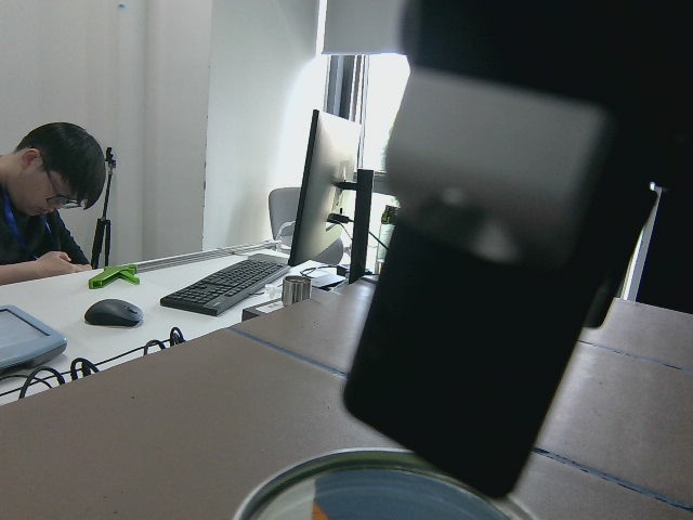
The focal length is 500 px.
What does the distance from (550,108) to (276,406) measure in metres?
0.540

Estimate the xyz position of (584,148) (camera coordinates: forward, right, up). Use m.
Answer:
(0.066, 0.031, 0.015)

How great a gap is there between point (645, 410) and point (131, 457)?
0.613 m

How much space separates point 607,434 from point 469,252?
23.81 inches

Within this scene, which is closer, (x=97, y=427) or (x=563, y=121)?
(x=563, y=121)

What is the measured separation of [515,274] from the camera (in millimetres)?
80

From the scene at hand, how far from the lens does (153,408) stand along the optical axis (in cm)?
53.3

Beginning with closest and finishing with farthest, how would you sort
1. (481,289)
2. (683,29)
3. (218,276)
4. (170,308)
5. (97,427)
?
1. (683,29)
2. (481,289)
3. (97,427)
4. (170,308)
5. (218,276)

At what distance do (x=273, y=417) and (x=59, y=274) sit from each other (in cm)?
99.6

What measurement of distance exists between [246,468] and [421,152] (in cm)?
44.2

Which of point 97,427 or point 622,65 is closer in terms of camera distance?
point 622,65

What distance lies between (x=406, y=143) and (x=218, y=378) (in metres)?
0.581

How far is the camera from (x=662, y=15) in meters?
0.063

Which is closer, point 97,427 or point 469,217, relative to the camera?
point 469,217

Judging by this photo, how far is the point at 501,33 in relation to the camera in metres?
0.068

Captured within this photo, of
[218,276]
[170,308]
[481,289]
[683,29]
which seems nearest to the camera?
[683,29]

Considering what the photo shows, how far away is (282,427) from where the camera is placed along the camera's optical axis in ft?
1.722

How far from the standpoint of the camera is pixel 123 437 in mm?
481

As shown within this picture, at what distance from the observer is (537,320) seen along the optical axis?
0.083 metres

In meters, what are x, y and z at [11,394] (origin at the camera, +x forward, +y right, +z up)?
(0.697, -0.467, -0.184)

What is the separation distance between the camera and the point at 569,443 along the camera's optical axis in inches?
21.74

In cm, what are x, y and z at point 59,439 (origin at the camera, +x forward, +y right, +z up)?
(46.7, -26.8, -16.4)

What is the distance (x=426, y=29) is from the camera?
2.89 inches
